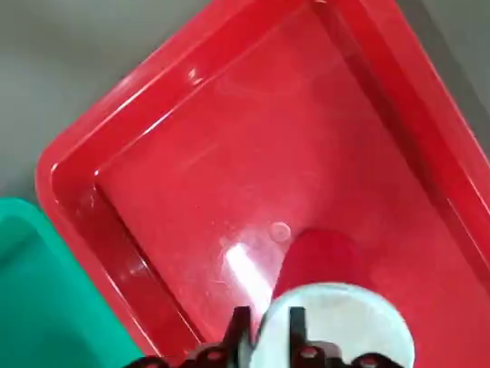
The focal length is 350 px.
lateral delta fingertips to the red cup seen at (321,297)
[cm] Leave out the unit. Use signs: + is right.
2.2
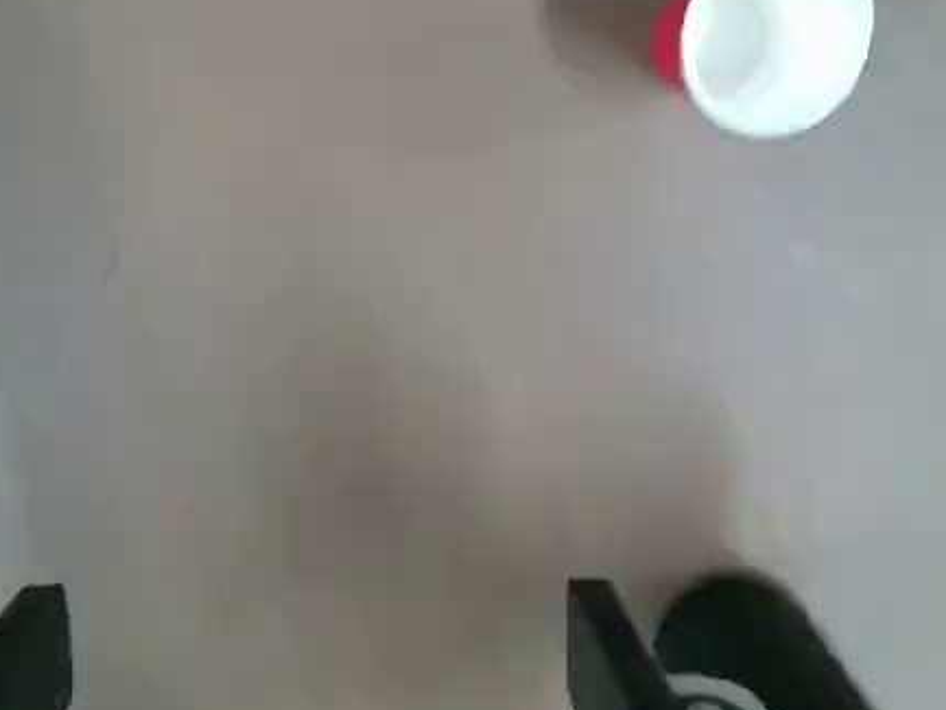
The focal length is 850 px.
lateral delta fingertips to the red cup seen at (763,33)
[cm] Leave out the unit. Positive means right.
19.6
